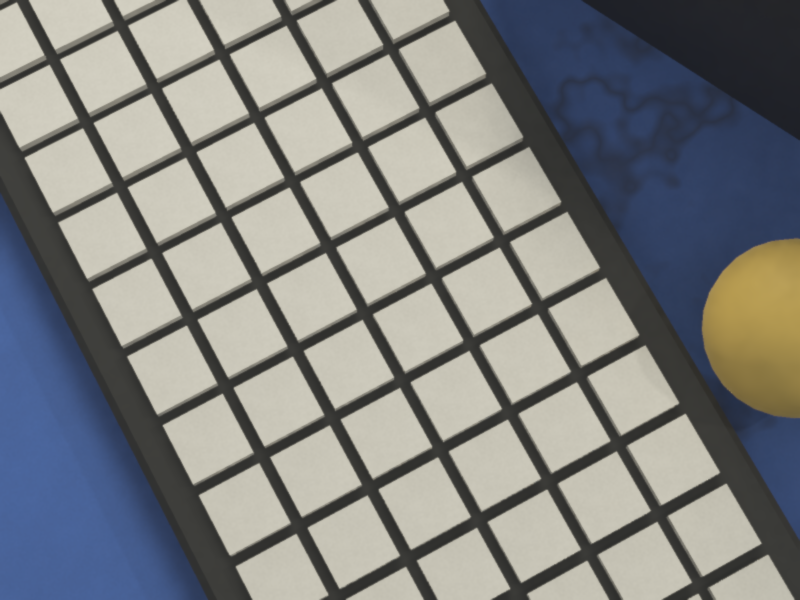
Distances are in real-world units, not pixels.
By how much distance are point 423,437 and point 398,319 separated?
2.9 cm

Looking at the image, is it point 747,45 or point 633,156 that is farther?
point 633,156

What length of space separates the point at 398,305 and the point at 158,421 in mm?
64

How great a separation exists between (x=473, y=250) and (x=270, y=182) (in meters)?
0.053

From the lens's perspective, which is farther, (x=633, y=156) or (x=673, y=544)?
(x=633, y=156)

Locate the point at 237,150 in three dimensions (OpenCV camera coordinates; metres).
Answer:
(-0.040, -0.037, 0.430)

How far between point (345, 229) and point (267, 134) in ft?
0.106

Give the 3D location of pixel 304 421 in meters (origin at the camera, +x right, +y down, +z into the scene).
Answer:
(-0.023, 0.029, 0.414)

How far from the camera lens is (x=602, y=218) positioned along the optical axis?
0.429m

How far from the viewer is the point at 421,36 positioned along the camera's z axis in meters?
0.440

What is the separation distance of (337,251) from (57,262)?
69mm

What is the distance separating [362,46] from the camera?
43.6cm

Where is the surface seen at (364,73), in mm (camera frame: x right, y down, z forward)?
(-9, -57, 434)

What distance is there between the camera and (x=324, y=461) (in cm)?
41.2

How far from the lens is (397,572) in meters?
0.406

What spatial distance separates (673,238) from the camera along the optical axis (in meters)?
0.442

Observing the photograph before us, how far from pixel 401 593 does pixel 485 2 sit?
15.7 centimetres

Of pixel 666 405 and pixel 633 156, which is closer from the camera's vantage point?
pixel 666 405

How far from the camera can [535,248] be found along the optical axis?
1.391 feet

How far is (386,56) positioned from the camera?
0.435m

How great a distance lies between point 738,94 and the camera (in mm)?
447
